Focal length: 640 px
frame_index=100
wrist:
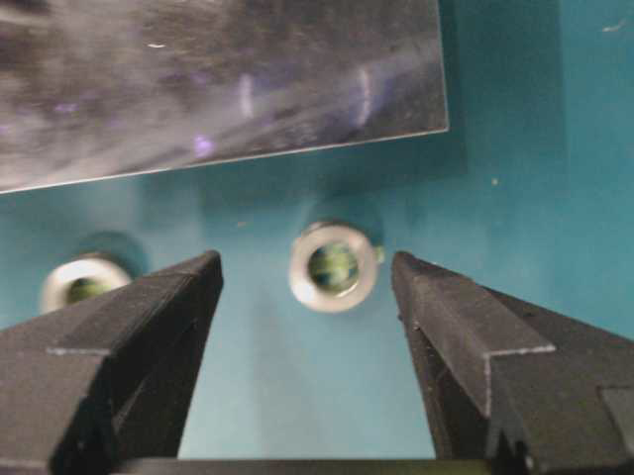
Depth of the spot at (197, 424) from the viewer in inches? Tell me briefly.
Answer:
I'd estimate 8.0 in.
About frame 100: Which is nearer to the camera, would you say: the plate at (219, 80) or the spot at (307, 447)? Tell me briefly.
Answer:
Should be the plate at (219, 80).
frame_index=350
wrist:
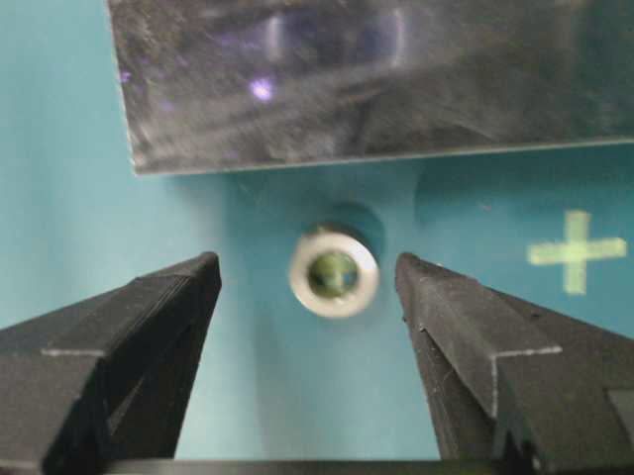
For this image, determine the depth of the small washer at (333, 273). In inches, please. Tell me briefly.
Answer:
Approximately 7.5 in.
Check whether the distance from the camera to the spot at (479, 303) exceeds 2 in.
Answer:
yes
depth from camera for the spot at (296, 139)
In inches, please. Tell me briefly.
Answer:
Around 6.1 in.
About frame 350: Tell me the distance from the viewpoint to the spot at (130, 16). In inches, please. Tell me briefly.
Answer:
Estimated at 5.8 in.
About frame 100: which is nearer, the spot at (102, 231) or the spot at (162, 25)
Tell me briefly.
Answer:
The spot at (162, 25), I think.
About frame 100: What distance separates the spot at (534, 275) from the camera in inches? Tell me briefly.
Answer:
Its depth is about 7.6 in.
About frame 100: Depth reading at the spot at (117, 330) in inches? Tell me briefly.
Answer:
3.9 in.
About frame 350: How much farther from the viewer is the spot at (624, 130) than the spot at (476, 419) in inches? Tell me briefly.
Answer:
The spot at (624, 130) is 1.3 in farther back.
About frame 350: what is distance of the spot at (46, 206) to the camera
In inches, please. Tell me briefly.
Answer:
Maybe 7.4 in.
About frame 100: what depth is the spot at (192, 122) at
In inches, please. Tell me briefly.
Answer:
Around 6.2 in.
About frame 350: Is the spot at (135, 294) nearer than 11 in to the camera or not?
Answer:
yes
